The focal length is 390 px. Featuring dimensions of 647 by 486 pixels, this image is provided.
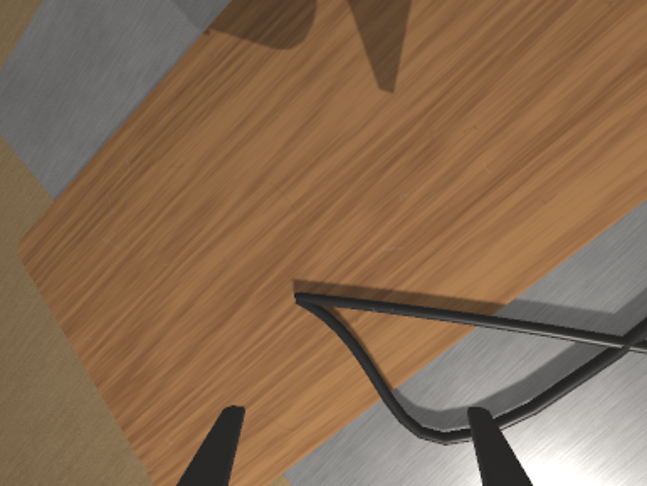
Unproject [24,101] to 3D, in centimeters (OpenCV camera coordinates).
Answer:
(-21.9, -10.5, 31.2)

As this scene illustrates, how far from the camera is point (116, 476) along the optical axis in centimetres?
127.5

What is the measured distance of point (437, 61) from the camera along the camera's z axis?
0.657ft

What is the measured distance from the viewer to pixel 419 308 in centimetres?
19.7

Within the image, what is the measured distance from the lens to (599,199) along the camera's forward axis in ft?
0.565

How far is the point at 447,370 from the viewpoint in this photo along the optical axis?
199 millimetres

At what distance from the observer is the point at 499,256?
18.8 cm

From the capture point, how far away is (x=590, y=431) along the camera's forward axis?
0.175 metres

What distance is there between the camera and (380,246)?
0.211 metres

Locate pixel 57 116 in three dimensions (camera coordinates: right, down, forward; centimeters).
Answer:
(-18.8, -9.1, 30.0)

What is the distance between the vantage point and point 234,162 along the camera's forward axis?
0.802 ft
